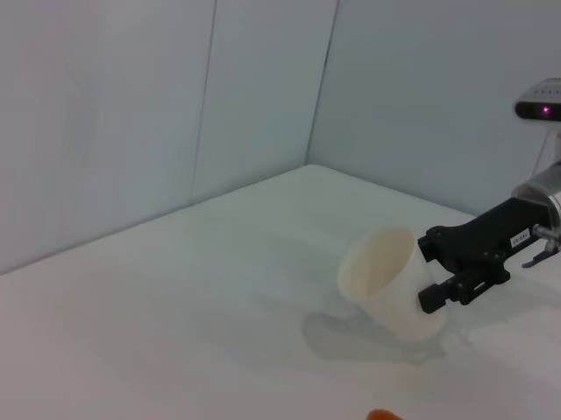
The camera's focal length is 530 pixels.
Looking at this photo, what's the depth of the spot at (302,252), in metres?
0.639 metres or so.
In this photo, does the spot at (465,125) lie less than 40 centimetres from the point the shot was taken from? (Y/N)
N
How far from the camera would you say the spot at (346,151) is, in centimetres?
About 97.8 centimetres from the camera.
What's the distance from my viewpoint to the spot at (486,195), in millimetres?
I'd estimate 890 millimetres.
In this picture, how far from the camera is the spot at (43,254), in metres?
Close to 0.514 metres.
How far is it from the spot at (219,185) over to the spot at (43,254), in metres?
About 0.294 metres.
